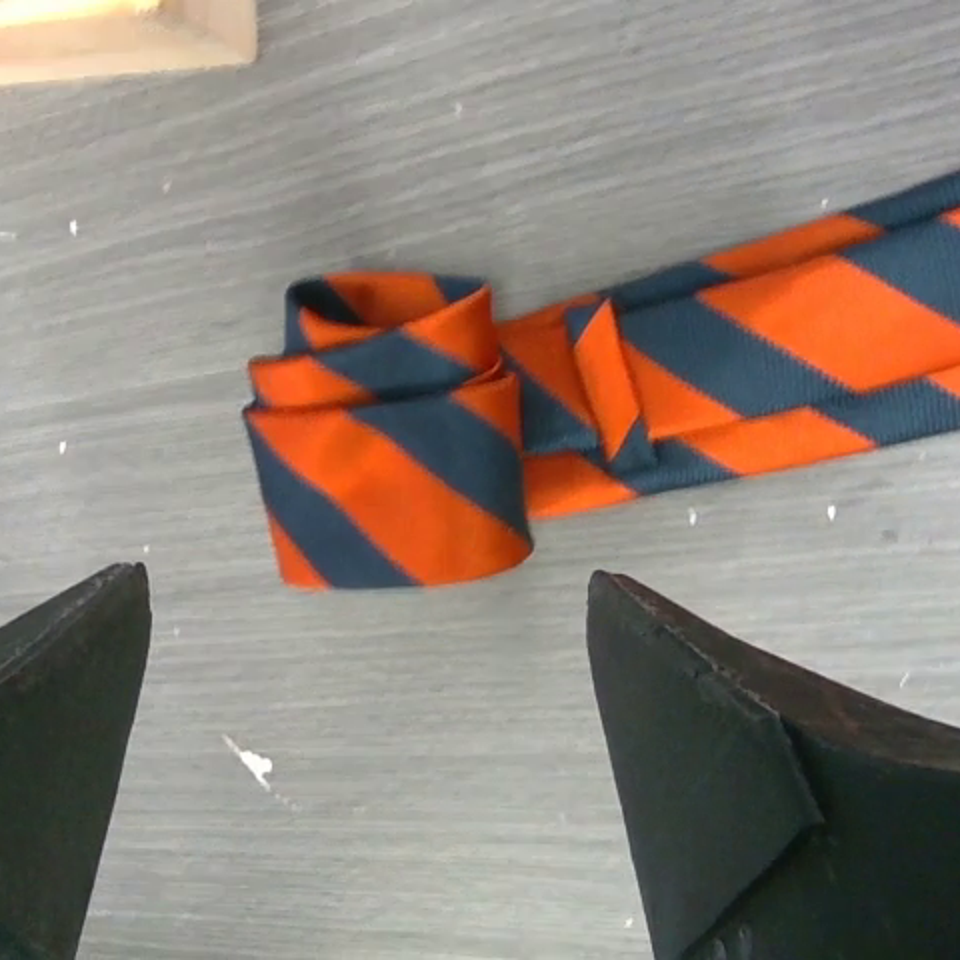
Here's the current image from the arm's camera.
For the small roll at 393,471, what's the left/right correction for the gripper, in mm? 6 millimeters to the right
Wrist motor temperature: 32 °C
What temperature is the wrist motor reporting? 32 °C
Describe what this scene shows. An orange and dark blue striped necktie lies partly rolled up on a grey wood-grain surface, with its underside facing up along the unrolled part. Two dark gripper fingers reach in from the bottom, and the corner of a pale wooden object shows at the top left.
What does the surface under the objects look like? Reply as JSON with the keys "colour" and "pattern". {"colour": "grey", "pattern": "wood grain"}
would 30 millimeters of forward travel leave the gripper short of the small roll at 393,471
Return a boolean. True
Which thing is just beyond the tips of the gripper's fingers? The rolled end of a striped necktie is just beyond the fingertips.
